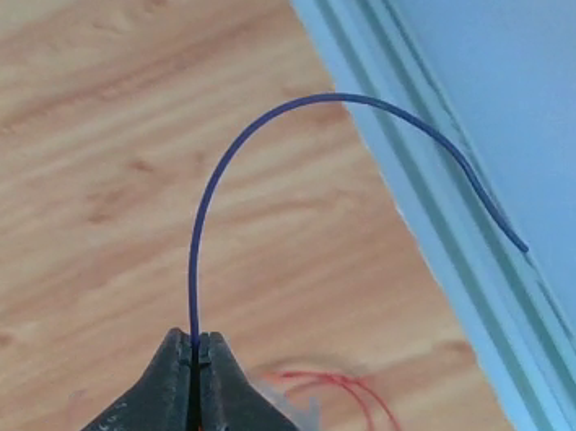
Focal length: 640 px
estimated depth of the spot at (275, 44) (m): 0.44
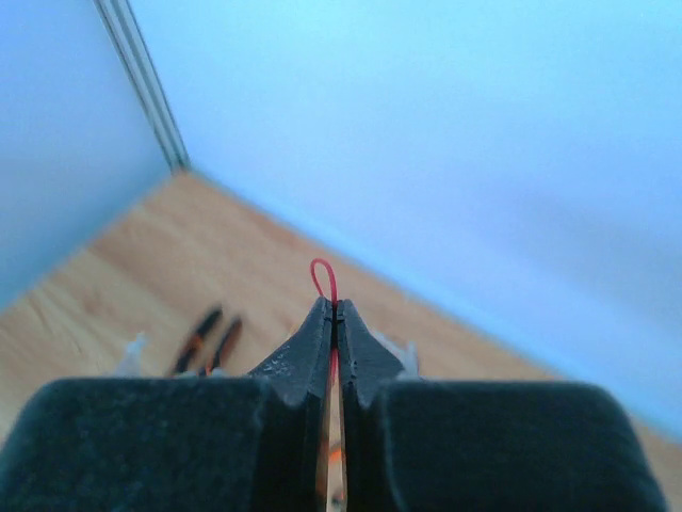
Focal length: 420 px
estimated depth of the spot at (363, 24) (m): 0.38
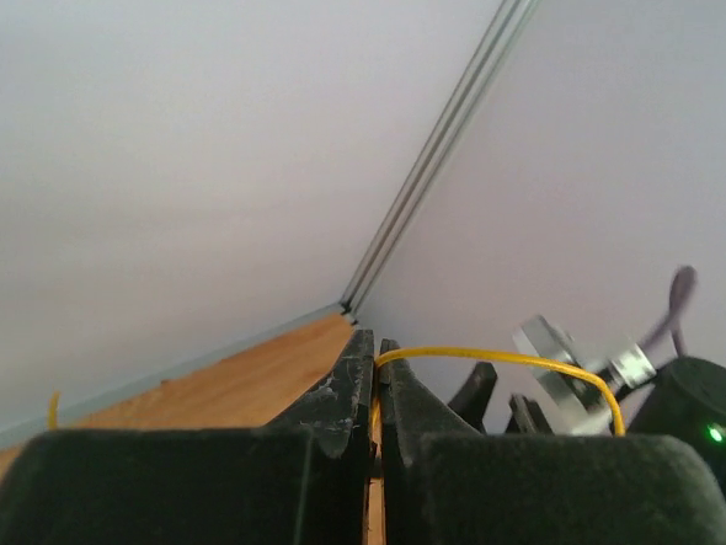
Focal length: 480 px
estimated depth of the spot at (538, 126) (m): 0.70
